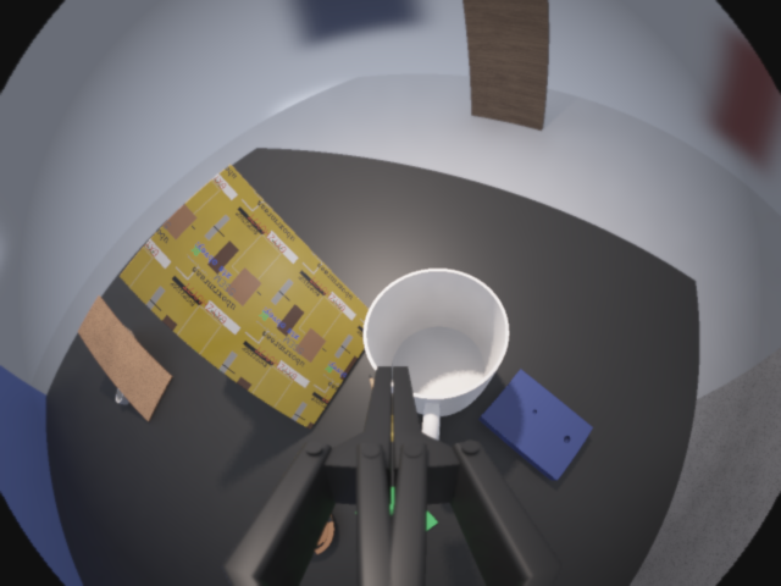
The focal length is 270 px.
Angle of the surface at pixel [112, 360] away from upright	65°
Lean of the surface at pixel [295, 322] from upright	33°
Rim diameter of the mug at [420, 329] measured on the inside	9.3 cm
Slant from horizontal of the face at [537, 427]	0°
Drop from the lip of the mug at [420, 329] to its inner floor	8.3 cm
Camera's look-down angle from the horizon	53°
